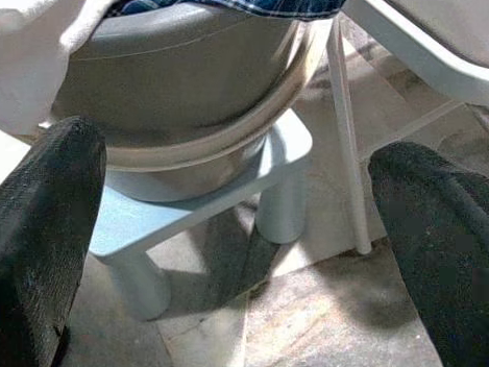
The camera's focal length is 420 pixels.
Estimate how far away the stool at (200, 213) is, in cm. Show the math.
True size ≈ 26.7 cm
Opposite edges: (108, 265), (308, 153)
Size in the image = √((308 - 108)² + (265 - 153)²) = 229 px
Depth = focal length × true size / size in the image = 420 × 26.7 / 229 = 49.0 cm
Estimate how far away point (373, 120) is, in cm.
83.3
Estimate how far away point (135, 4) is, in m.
0.208
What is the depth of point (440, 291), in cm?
7.6
